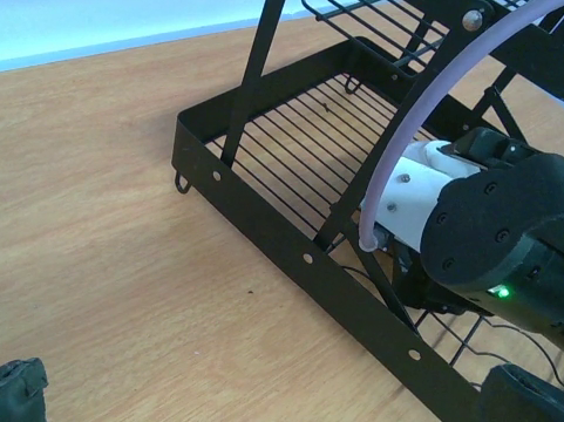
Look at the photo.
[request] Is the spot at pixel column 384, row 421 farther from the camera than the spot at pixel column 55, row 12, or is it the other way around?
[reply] the spot at pixel column 55, row 12
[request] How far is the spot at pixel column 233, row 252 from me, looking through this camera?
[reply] approx. 15.0 inches
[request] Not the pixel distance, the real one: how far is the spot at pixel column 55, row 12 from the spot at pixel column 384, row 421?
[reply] approx. 18.9 inches
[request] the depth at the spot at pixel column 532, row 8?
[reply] approx. 6.3 inches
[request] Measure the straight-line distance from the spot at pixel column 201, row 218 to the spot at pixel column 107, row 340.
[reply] approx. 5.1 inches
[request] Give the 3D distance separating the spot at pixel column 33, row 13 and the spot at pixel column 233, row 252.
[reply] approx. 12.2 inches
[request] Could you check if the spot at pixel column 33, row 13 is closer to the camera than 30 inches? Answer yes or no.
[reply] yes
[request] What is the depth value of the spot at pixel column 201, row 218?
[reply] approx. 15.5 inches
